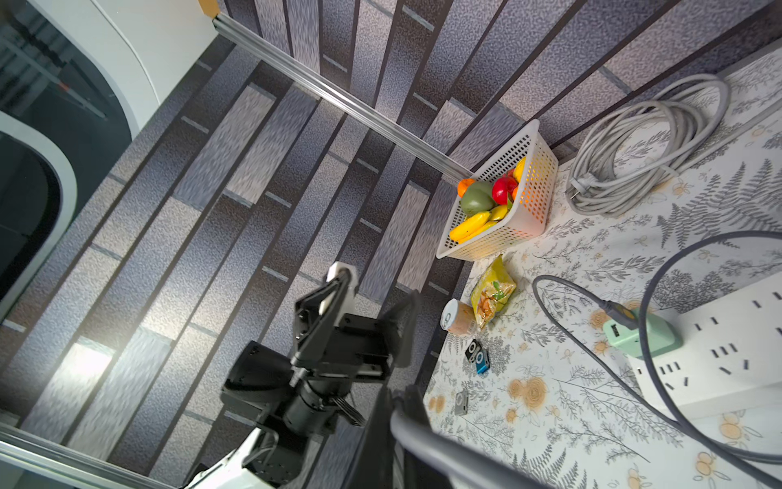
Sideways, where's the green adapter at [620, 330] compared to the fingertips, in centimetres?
Right 22.8 cm
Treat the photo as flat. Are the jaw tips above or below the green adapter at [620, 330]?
Below
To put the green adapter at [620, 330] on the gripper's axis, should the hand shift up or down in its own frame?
Down
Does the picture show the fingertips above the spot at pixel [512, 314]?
No
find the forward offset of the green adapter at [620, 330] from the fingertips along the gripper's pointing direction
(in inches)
6.0 in
